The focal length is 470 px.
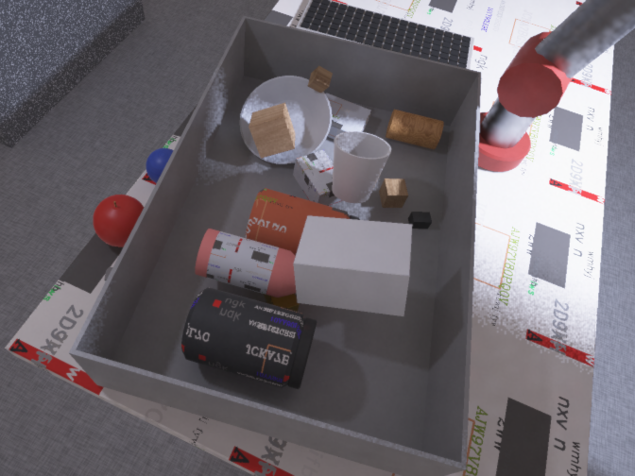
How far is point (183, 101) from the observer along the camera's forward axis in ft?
5.74

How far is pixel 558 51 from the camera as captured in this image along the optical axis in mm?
675

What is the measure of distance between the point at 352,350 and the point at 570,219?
44.5 centimetres

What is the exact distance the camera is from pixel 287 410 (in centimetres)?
57.3

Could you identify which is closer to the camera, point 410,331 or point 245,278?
point 245,278

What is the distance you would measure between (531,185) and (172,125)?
1.26m

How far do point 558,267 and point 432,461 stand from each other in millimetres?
423

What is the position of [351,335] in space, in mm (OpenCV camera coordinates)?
(43, 130, 638)

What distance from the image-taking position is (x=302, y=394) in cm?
58.7

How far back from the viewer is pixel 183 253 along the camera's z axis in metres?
0.66

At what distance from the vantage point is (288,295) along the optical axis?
2.041 ft

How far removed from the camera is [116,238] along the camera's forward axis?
61.2 centimetres

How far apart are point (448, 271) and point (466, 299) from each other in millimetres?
99

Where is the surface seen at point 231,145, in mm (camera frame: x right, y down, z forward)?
(-146, -153, 782)

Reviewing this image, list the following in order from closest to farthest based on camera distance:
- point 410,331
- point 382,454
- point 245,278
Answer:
point 382,454 → point 245,278 → point 410,331

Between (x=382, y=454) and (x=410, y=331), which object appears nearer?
(x=382, y=454)

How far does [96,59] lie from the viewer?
1.76m

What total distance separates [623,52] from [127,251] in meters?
2.58

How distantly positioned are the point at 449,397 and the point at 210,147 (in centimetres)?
51.4

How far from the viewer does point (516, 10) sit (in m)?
1.13

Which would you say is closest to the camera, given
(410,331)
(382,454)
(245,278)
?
(382,454)

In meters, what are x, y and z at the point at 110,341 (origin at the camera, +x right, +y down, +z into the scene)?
(-0.247, 0.123, 0.545)
